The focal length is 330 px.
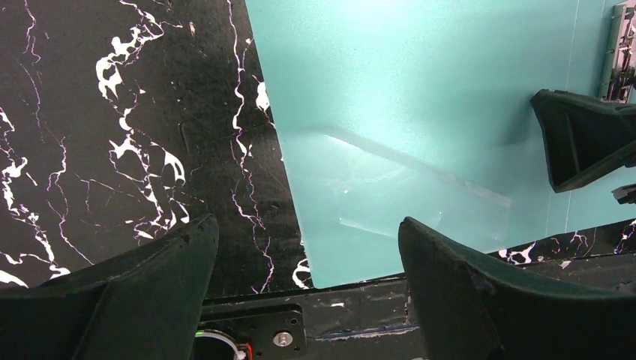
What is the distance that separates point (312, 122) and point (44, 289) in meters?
0.20

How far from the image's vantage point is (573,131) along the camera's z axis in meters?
0.21

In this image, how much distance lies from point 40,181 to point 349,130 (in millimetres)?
240

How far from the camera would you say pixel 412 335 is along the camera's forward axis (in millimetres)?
357

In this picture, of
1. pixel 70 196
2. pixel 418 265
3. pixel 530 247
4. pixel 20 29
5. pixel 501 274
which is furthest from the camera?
pixel 530 247

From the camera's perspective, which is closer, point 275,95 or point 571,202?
point 275,95

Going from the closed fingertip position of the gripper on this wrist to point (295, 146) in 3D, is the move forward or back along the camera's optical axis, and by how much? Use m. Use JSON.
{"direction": "forward", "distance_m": 0.104}

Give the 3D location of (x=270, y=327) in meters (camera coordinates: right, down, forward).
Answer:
(-0.043, 0.148, 0.332)

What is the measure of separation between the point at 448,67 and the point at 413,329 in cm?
27.1

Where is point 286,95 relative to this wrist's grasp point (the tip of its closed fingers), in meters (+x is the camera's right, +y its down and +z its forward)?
(-0.016, -0.082, 0.088)

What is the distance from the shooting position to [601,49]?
245 millimetres

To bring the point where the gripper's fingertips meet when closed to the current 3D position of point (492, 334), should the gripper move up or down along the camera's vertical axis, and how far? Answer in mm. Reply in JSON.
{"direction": "down", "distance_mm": 16}

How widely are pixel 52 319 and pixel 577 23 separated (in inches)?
13.02

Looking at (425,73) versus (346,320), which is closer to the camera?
(425,73)

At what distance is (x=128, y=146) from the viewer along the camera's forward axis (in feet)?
0.79

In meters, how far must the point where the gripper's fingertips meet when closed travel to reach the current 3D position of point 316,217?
0.13

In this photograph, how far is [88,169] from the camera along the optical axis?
24.4 cm

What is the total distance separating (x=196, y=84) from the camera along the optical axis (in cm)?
22.8

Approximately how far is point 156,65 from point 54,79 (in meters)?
0.07

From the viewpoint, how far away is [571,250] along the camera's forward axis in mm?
331

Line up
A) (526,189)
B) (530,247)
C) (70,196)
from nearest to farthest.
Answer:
1. (70,196)
2. (526,189)
3. (530,247)

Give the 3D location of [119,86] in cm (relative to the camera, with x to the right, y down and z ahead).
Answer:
(-13.4, -6.7, 22.3)

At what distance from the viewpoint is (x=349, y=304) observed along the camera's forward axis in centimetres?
33.3

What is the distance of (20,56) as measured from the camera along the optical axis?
0.21m

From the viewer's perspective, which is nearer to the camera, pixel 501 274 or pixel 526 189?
pixel 501 274

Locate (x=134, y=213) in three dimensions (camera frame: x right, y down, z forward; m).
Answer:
(-0.145, 0.025, 0.263)

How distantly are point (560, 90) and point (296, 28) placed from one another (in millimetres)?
214
